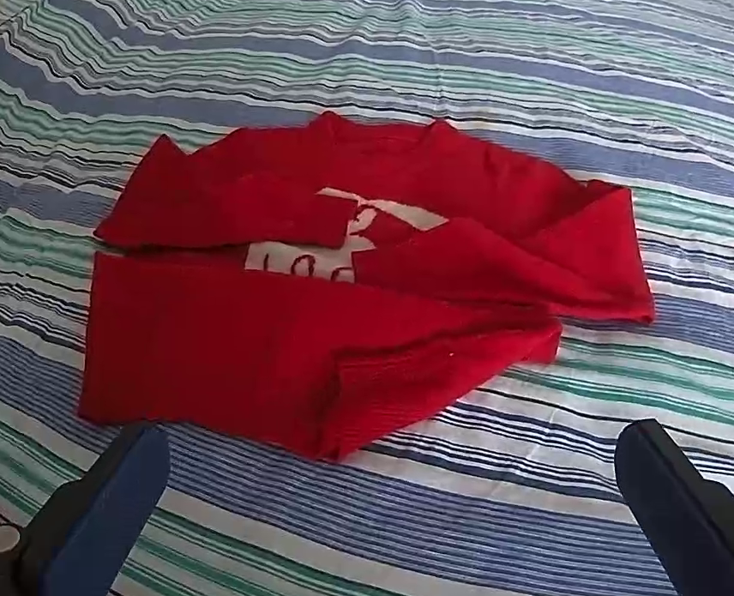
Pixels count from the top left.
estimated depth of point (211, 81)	65 cm
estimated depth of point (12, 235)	47 cm
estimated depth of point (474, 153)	50 cm
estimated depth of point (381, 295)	35 cm
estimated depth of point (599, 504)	26 cm
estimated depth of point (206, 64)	68 cm
